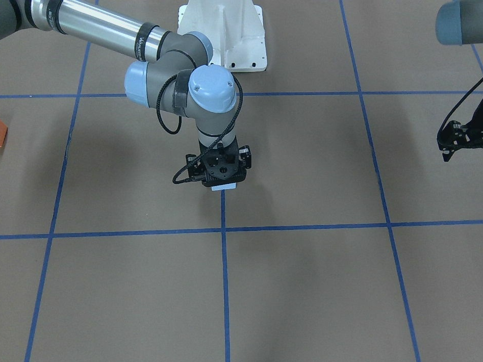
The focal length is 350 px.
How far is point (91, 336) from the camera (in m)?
0.728
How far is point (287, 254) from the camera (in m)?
0.814
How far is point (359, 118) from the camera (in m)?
0.992
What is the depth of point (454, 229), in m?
0.863
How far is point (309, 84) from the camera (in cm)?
102.7
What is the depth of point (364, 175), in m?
0.916
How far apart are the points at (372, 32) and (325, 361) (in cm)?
97.4
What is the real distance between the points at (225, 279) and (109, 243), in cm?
27.9
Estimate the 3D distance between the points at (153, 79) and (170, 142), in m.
0.340
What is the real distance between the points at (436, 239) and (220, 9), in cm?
78.6
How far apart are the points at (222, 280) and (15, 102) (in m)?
0.745
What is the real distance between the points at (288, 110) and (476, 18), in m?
0.490
